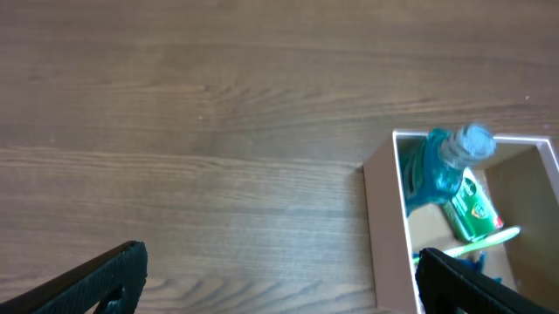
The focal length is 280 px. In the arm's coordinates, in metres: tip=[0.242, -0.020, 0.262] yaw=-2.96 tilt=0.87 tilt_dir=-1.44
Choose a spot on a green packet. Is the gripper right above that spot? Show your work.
Green packet: at (472, 215)
Where the gripper would land: (263, 274)
Gap right in the picture ≈ 0.264 m
Gap up in the picture ≈ 0.071 m
Picture right, in the arm's axes = (cos(yaw), sin(yaw)) = (cos(-2.96), sin(-2.96)) = (-0.984, -0.181)
Picture up, in the arm's axes = (-sin(yaw), cos(yaw)) = (0.181, -0.984)
Move = gap right · picture right + gap up · picture up = 0.264 · (-0.984, -0.181) + 0.071 · (0.181, -0.984) = (-0.247, -0.118) m
New position = tip + move = (0.242, -0.020) + (-0.247, -0.118) = (-0.005, -0.138) m
Distance to move = √((-0.247)² + (-0.118)²) = 0.274 m
Lined up (within 0.02 m)? 0.274 ≥ 0.02, so no
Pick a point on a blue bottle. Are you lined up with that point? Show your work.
Blue bottle: at (435, 160)
Where the gripper would land: (263, 274)
Gap right in the picture ≈ 0.159 m
Gap up in the picture ≈ 0.100 m
Picture right, in the arm's axes = (cos(yaw), sin(yaw)) = (cos(-2.96), sin(-2.96)) = (-0.984, -0.181)
Picture up, in the arm's axes = (-sin(yaw), cos(yaw)) = (0.181, -0.984)
Move = gap right · picture right + gap up · picture up = 0.159 · (-0.984, -0.181) + 0.100 · (0.181, -0.984) = (-0.138, -0.127) m
New position = tip + move = (0.242, -0.020) + (-0.138, -0.127) = (0.104, -0.147) m
Distance to move = √((-0.138)² + (-0.127)²) = 0.188 m
Lined up (within 0.02 m)? 0.188 ≥ 0.02, so no
